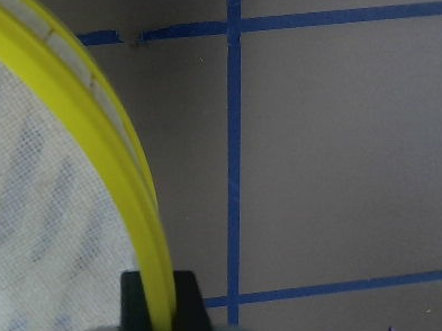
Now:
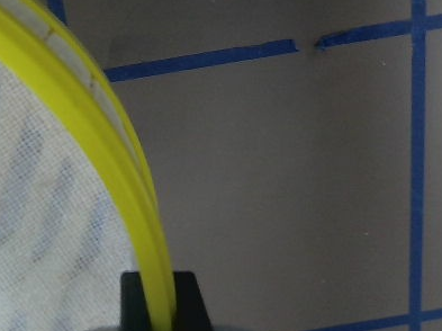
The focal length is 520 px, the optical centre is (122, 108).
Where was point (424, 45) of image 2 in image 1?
[239, 46]
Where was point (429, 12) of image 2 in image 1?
[243, 15]
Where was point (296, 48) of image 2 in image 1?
[120, 40]
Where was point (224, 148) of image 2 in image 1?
hidden
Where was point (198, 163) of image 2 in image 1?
hidden
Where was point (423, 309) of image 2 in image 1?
[240, 292]
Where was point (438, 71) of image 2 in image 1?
[252, 71]
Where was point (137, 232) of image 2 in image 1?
moved
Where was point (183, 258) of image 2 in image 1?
hidden
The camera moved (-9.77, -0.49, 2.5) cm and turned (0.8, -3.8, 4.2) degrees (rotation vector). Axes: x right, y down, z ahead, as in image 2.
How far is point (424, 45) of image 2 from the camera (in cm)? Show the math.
Same point in image 1: (239, 46)
Lens distortion: small
Without the rotation = (239, 46) rotated by (-0.8, 3.8, -4.2) degrees = (271, 43)
Shift in x = 271 - 424 = -153 px
Pixels from centre = 271 - 122 = 149 px
Depth = (focal length · move right - pixels from centre · move ahead) / shift = (520 · (-9.77) - 149 · 2.5) / (-153) = (-5080.4 - 372.5) / (-153) = -5452.9 / (-153) = 35.6 cm
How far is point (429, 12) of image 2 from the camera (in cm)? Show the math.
Same point in image 1: (243, 15)
Lens distortion: small
Without the rotation = (243, 15) rotated by (-0.8, 3.8, -4.2) degrees = (273, 11)
Shift in x = 273 - 429 = -156 px
Pixels from centre = 273 - 122 = 151 px
Depth = (focal length · move right - pixels from centre · move ahead) / shift = (520 · (-9.77) - 151 · 2.5) / (-156) = (-5080.4 - 377.5) / (-156) = -5457.9 / (-156) = 35.0 cm
